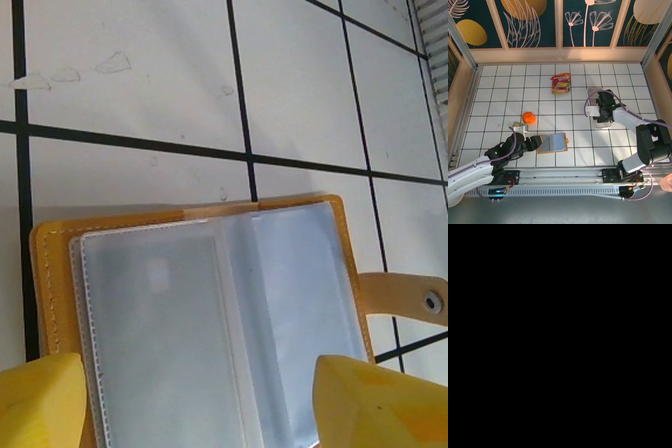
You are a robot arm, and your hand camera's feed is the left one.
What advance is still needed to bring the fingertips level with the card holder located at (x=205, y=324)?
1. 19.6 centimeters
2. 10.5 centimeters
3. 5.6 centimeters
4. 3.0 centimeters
3
